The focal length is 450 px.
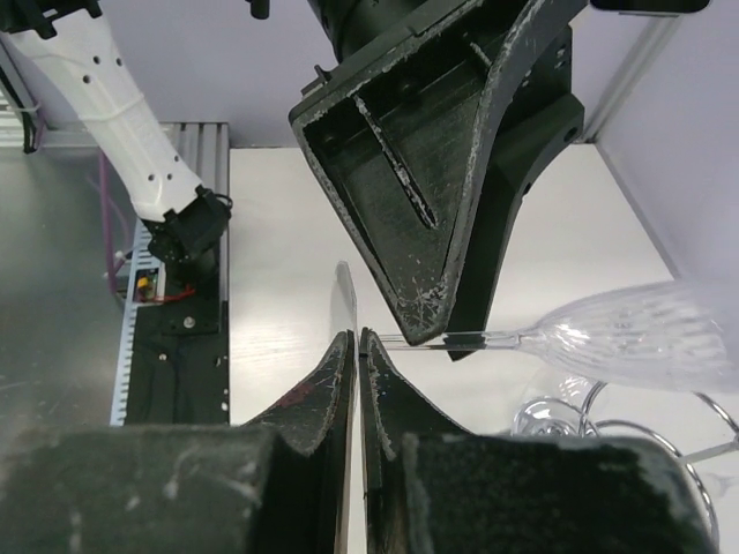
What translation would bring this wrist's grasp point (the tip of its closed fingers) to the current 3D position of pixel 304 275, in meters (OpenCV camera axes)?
(-0.090, -0.028, 0.501)

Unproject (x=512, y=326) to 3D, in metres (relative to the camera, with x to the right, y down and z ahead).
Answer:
(0.205, 0.065, 0.648)

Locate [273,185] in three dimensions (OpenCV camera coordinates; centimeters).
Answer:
(-15.6, -15.5, 73.5)

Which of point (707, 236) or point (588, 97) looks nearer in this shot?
point (707, 236)

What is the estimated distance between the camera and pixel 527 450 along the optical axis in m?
0.033

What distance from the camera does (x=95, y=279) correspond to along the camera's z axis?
0.599m

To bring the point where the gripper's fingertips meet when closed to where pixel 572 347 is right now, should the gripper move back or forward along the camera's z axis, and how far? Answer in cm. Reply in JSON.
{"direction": "forward", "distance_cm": 2.4}

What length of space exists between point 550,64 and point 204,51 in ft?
2.168

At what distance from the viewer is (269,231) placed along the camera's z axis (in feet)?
2.246

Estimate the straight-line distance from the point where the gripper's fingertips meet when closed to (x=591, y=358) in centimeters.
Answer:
9.1

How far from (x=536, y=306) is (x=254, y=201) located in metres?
0.460

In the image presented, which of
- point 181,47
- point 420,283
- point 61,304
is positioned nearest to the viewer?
point 420,283

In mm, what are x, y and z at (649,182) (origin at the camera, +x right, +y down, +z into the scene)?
(510, -178, 816)

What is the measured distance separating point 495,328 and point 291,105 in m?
0.513

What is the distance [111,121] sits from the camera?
41.9 cm

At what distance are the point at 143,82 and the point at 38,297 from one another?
368 mm

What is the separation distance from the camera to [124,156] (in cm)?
44.3

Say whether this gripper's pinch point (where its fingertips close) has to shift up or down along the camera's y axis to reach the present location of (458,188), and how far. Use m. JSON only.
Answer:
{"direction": "up", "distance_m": 0.048}

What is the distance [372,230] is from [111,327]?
538mm

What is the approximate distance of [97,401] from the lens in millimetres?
516

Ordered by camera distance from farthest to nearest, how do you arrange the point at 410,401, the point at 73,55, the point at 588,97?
1. the point at 588,97
2. the point at 73,55
3. the point at 410,401

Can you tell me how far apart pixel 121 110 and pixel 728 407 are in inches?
32.57

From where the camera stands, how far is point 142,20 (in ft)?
2.079

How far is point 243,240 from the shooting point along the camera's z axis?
0.667 m

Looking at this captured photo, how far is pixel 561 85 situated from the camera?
0.187 metres

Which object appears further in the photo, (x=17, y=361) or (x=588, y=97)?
(x=588, y=97)
